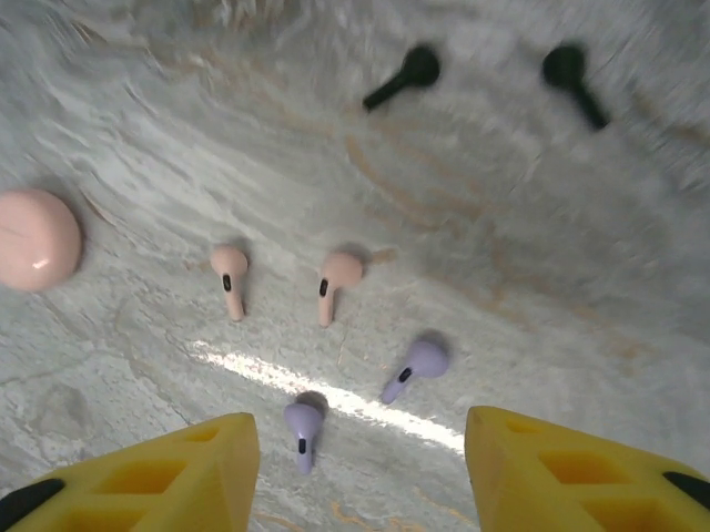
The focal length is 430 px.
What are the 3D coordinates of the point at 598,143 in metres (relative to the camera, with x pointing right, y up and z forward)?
(0.088, 0.044, 0.156)

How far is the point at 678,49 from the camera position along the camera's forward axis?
0.148 m

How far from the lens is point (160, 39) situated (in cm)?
19.3

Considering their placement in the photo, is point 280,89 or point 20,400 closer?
point 280,89

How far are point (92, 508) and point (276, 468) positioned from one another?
15.2 centimetres

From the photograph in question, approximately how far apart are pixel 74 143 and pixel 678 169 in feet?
0.845

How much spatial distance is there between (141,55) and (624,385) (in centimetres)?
24.6

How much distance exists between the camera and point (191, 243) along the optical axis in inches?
7.79

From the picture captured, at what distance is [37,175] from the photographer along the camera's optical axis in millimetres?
215

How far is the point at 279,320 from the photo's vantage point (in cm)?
19.1

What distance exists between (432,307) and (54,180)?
0.193 meters

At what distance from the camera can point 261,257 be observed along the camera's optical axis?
0.191m

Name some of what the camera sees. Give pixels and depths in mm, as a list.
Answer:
- marble table (133, 133): 200 mm
- pink disc (33, 238): 194 mm

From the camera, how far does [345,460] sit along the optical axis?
7.48 inches

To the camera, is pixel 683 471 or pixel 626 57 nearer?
pixel 683 471

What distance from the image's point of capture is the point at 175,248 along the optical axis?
0.200 meters

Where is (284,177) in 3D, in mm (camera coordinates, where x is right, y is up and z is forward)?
(-31, 37, 185)
